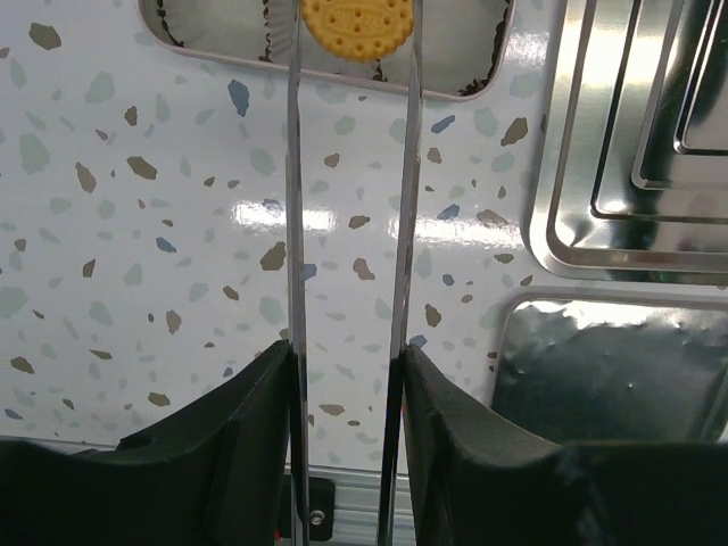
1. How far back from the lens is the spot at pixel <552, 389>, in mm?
Roughly 351 millimeters from the viewpoint.
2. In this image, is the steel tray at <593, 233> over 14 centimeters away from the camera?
yes
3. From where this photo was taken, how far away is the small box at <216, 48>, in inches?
About 10.0 inches.
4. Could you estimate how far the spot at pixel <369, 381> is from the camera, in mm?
358 millimeters.
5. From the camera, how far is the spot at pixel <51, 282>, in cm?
It's roughly 33.7 centimeters from the lens.
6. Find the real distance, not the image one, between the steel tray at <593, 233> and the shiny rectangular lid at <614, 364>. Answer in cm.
That's roughly 11.1 centimeters.
